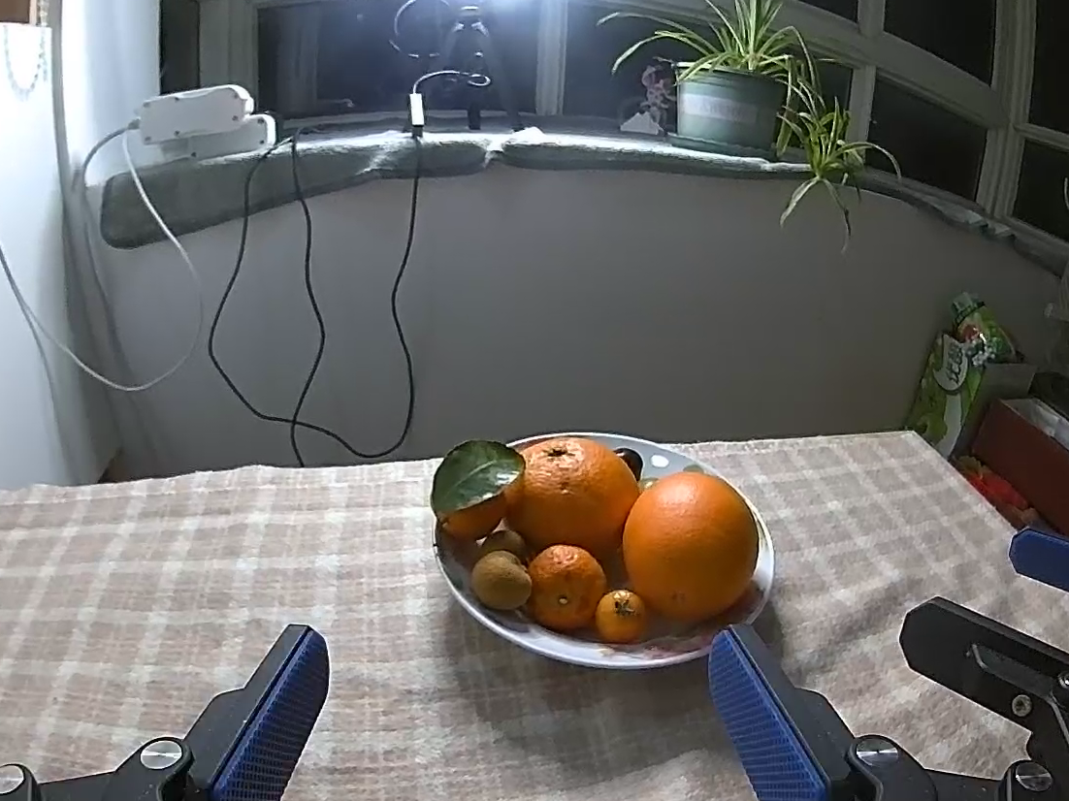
<question>If the image were rotated by 180 degrees, would the potted plant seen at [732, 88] lie to the left or right of the green leaf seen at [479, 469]?</question>
<answer>Left.</answer>
<question>If I flick the potted plant sideways toward whichever left-or-right border of the image is closest, does it go left or right?</question>
<answer>Right.</answer>
<question>Assuming the green leaf and the potted plant were identical in real size, which would cover more pixels, the green leaf or the potted plant?</question>
<answer>The green leaf.</answer>
